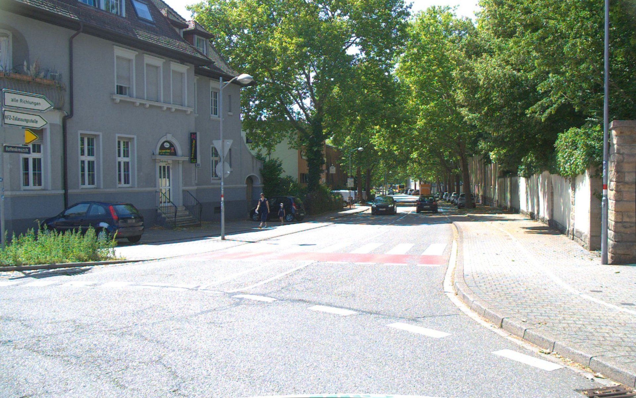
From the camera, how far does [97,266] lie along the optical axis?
12.7 meters

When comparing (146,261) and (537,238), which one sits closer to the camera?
(146,261)

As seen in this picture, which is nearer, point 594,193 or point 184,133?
point 594,193

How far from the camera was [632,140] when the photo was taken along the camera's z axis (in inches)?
430

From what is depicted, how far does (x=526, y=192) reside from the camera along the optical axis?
35623 millimetres

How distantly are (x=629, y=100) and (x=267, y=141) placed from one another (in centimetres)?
2922

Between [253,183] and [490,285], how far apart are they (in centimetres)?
3019

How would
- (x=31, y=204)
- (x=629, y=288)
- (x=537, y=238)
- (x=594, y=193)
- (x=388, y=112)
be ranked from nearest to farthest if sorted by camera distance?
(x=629, y=288)
(x=594, y=193)
(x=537, y=238)
(x=31, y=204)
(x=388, y=112)

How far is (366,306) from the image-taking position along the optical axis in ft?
24.4

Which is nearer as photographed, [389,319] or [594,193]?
[389,319]

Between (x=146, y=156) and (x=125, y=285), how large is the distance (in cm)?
1696

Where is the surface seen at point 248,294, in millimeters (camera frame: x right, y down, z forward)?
(-1190, 1508, 8566)

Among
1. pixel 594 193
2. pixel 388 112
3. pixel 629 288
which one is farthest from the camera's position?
pixel 388 112

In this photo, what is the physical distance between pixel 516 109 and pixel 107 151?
1719 centimetres

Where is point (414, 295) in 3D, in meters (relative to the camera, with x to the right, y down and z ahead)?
(1.41, 1.46, 8.25)

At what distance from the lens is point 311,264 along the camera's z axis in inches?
478

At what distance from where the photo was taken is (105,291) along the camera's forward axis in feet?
29.9

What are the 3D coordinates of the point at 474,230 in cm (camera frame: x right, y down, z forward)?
(583, 128, 2061)

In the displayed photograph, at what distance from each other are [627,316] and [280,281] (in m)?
5.63

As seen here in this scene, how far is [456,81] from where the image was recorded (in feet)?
67.4

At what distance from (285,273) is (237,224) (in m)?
20.3

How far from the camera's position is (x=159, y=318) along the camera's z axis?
7.08 meters

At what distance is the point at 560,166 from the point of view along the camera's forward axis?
17234 mm
